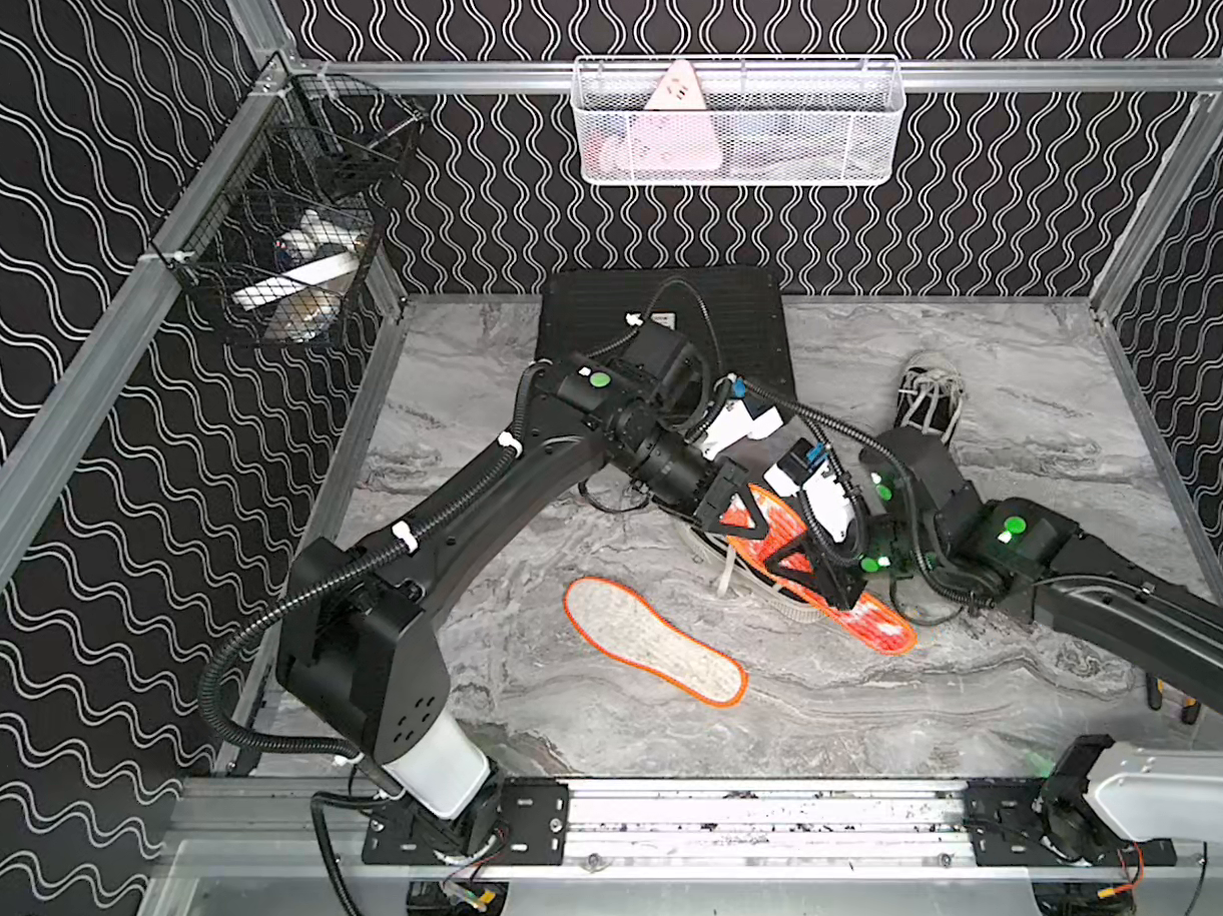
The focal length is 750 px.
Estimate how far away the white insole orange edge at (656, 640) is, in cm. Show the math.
True size ≈ 24.3 cm
Edge pixels: (566, 589), (746, 691)
Apparent size = √((746 - 566)² + (691 - 589)²) = 207 px
Distance from the camera = focal length · true size / apparent size = 750 · 24.3 / 207 = 88.0 cm
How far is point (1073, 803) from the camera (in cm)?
65.4
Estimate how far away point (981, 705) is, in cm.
84.2
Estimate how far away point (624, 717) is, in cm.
83.1
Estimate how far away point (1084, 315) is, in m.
1.21
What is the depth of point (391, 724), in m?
0.45
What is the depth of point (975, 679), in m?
0.85
